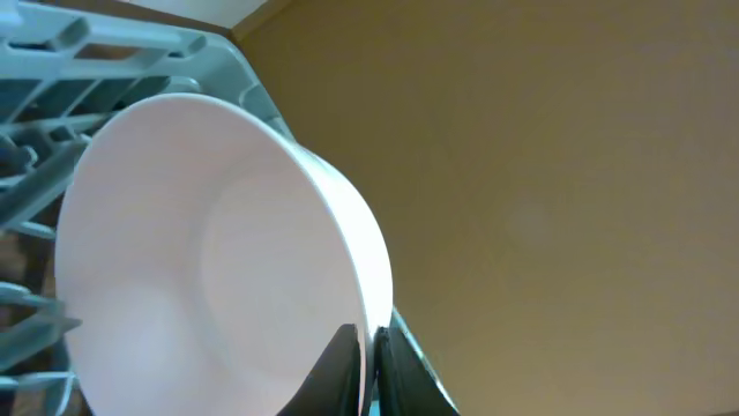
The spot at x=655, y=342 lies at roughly 53 cm from the camera.
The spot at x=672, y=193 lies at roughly 48 cm from the camera.
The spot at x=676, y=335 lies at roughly 52 cm from the camera.
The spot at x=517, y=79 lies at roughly 49 cm from the camera.
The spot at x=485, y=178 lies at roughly 52 cm from the camera.
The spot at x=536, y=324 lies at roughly 57 cm from the camera.
